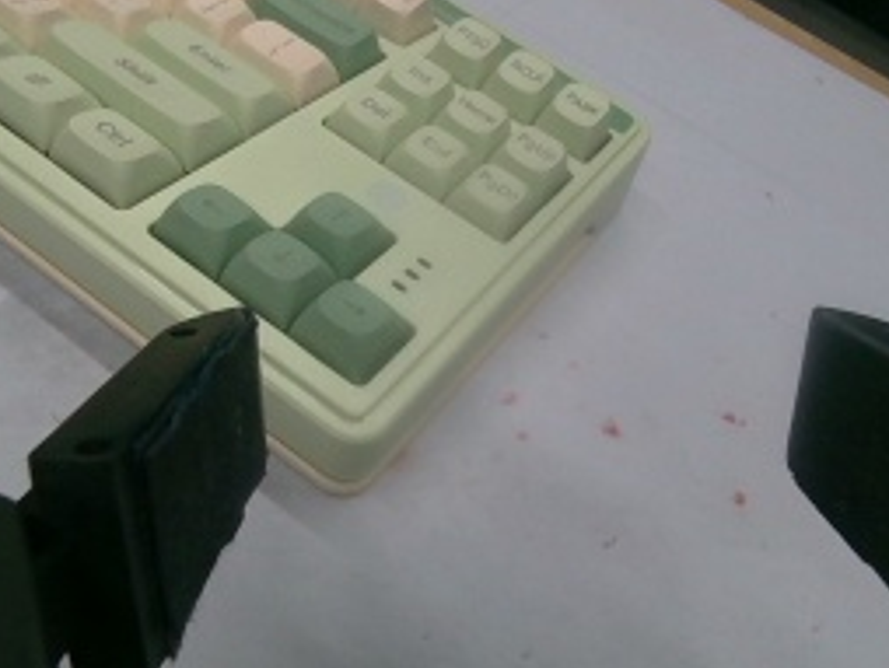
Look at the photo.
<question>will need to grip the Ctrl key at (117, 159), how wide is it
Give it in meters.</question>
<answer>0.022 m.</answer>
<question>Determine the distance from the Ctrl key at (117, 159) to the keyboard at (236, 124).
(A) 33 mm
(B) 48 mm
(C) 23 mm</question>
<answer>A</answer>
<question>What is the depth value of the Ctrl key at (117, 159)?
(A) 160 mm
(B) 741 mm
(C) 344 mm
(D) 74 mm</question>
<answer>A</answer>
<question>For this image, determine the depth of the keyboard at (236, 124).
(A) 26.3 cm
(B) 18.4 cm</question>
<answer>B</answer>
